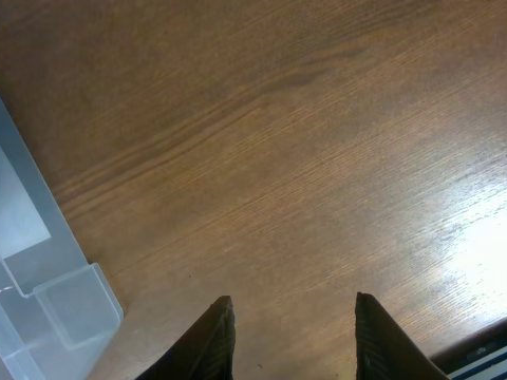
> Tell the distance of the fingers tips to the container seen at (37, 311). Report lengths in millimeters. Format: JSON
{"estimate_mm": 375}
